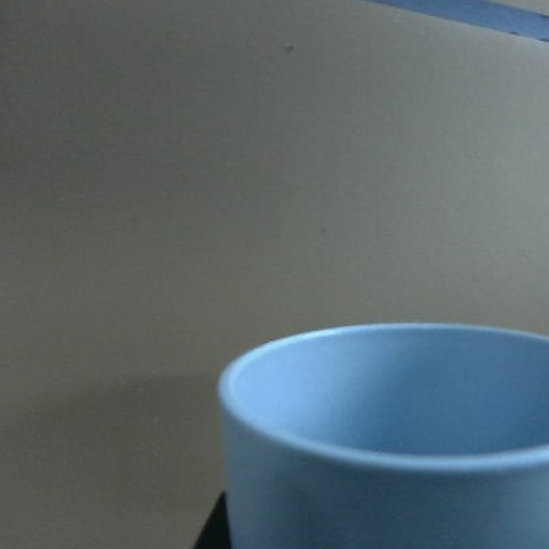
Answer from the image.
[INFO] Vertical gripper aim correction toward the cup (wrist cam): Up.
